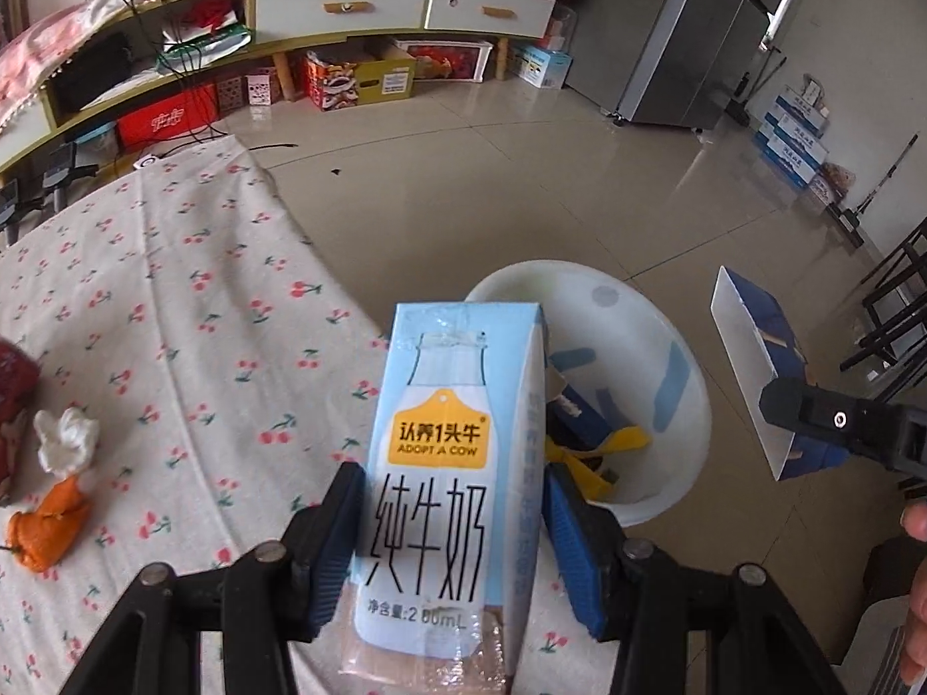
The milk carton at (448, 541): how wide?
0.046 meters
Work out which of the milk carton at (448, 541) and the grey fridge is closer to the camera.
the milk carton
